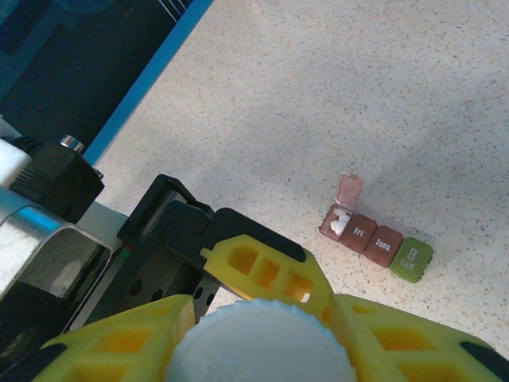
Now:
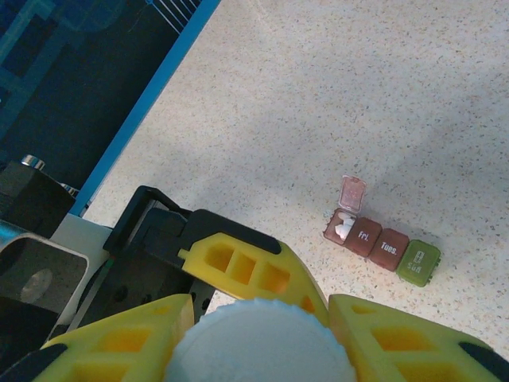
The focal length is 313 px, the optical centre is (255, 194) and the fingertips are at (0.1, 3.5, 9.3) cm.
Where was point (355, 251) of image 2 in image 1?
[349, 246]
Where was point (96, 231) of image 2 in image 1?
[112, 218]
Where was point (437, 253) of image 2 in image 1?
[429, 251]
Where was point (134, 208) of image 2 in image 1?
[153, 197]
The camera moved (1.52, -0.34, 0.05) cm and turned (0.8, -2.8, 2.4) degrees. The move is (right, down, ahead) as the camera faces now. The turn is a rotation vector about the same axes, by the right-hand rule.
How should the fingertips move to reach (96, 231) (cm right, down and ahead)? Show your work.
In image 1: (112, 218)
Lens distortion: small
Corrected for the turn = (112, 218) rotated by (-0.8, 2.8, -2.4) degrees = (131, 227)
Shift in x = 131 - 96 = 35 px
Pixels from centre = 131 - 255 = -124 px
Depth = (focal length * move right - pixels from centre * move ahead) / shift = (313 * 1.52 - (-124) * 0.05) / 35 = (475.76 - (-6.2)) / 35 = 481.96 / 35 = 13.8 cm
Right of the camera = (x - centre x) * depth / focal length = (96 - 255) * 13.8 / 313 = -7.0 cm
Down from the camera = (y - centre y) * depth / focal length = (231 - 194) * 13.8 / 313 = 1.6 cm
From the fingertips = (right, down, depth) - fingertips = (-7.0, 1.6, 13.8) - (0.1, 3.5, 9.3) = (-7.1, -1.9, 4.5) cm
Would the fingertips close on that exact spot? no
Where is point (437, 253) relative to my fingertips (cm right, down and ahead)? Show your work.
In image 1: (429, 251)
Lens distortion: small
Corrected for the turn = (429, 251) rotated by (-0.8, 2.8, -2.4) degrees = (453, 249)
Shift in x = 453 - 437 = 16 px
Pixels from centre = 453 - 255 = 198 px
Depth = (focal length * move right - pixels from centre * move ahead) / shift = (313 * 1.52 - 198 * 0.05) / 16 = (475.76 - 9.9) / 16 = 465.86 / 16 = 29.1 cm
Right of the camera ~ 17.1 cm
Down from the camera ~ 5.6 cm
From the fingertips = (right, down, depth) - fingertips = (17.1, 5.6, 29.1) - (0.1, 3.5, 9.3) = (17.0, 2.1, 19.8) cm
Would the fingertips close on that exact spot? no
